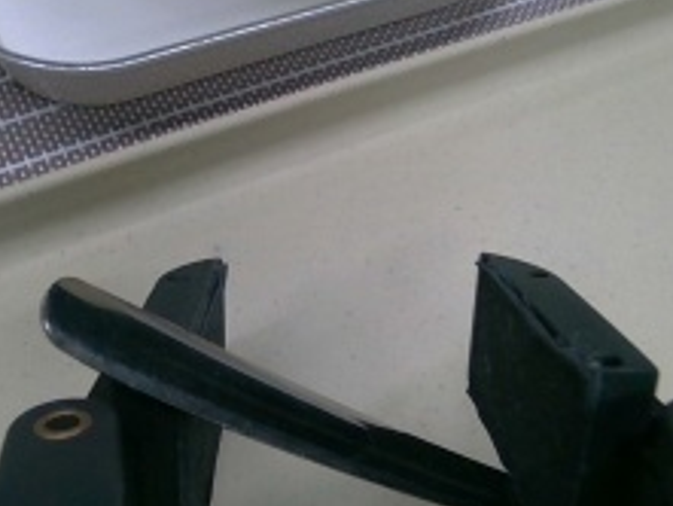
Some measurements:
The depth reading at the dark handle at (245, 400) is 6.7 cm.
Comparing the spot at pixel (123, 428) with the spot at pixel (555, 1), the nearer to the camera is the spot at pixel (123, 428).
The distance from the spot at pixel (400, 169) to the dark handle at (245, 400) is 9.2 cm.
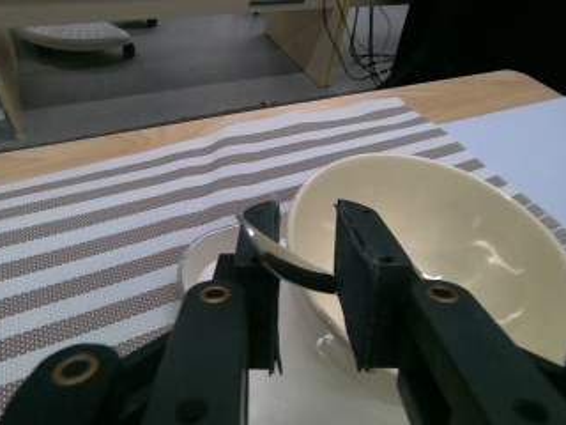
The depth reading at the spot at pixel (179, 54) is 163.0 cm.
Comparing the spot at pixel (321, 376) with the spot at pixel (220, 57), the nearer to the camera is the spot at pixel (321, 376).
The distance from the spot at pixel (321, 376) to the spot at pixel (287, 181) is 13.8 cm.
